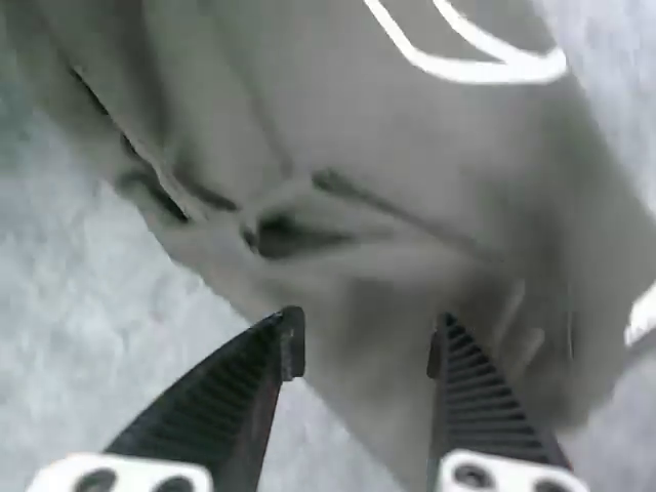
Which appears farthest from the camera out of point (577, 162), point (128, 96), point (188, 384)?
point (577, 162)

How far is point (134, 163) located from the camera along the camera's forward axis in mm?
158

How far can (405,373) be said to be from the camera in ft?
0.556

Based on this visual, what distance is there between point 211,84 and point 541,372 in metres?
0.154

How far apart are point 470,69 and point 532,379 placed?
11.5 cm

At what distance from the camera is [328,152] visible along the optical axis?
0.161 meters

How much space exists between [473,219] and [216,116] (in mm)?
96

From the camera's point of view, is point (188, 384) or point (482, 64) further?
point (482, 64)

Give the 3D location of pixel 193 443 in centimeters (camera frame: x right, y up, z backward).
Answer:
(-2.5, -3.4, -8.1)

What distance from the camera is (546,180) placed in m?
0.175

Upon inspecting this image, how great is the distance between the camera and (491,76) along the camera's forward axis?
0.169 metres

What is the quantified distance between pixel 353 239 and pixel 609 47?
0.400ft

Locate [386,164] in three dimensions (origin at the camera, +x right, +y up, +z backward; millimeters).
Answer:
(18, 29, -165)

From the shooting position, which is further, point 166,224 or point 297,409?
point 297,409

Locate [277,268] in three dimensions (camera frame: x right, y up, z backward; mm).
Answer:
(-20, -7, -156)

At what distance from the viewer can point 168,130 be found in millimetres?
157

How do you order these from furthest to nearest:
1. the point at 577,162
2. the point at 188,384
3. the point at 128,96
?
the point at 577,162 → the point at 128,96 → the point at 188,384

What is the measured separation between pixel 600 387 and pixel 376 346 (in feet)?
0.269

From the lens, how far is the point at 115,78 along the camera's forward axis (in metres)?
0.152

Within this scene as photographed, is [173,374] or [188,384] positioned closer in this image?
[188,384]

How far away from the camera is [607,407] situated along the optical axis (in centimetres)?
20.0

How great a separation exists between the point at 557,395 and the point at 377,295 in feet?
0.250

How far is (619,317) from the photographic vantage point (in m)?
0.169
